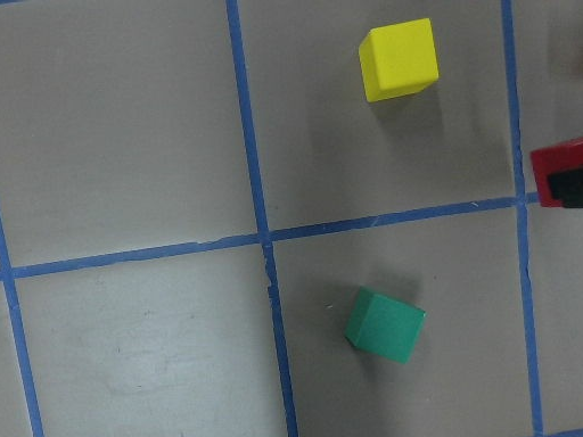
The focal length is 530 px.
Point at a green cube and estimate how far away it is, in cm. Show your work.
Position in the image: (385, 324)
Endpoints: (374, 352), (394, 299)
Size in pixels = √((394 − 374)² + (352 − 299)²) = 57 px
Actual size ≈ 4.7 cm
Distance from the camera = focal length × actual size ÷ size in pixels = 530 × 4.7 ÷ 57 = 43.7 cm
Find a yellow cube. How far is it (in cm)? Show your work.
Position in the image: (399, 59)
Endpoints: (361, 67), (435, 52)
Size in pixels = √((435 − 361)² + (67 − 52)²) = 76 px
Actual size ≈ 6.0 cm
Distance from the camera = focal length × actual size ÷ size in pixels = 530 × 6.0 ÷ 76 = 41.8 cm
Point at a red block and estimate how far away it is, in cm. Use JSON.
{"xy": [573, 154], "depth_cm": 37.2}
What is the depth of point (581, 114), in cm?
47.5
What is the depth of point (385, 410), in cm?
51.6
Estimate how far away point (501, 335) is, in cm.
50.8
